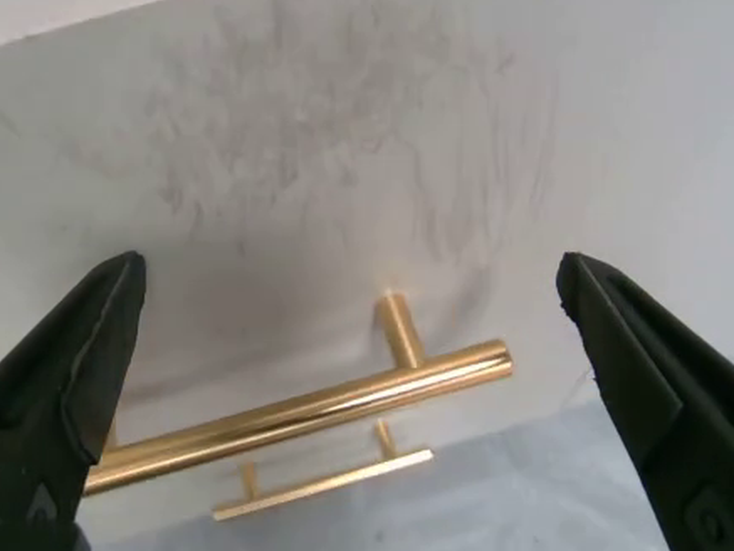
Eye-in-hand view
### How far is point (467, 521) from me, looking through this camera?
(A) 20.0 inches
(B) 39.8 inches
(A) 20.0 inches

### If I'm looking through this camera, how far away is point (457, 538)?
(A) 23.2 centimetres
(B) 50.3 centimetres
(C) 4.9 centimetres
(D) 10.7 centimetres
(B) 50.3 centimetres

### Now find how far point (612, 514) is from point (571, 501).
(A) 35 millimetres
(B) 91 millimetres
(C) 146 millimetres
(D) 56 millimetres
(A) 35 millimetres

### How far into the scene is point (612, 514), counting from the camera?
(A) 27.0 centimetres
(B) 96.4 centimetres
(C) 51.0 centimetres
(C) 51.0 centimetres

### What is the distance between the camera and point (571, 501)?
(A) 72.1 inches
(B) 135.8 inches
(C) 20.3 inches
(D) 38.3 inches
(C) 20.3 inches

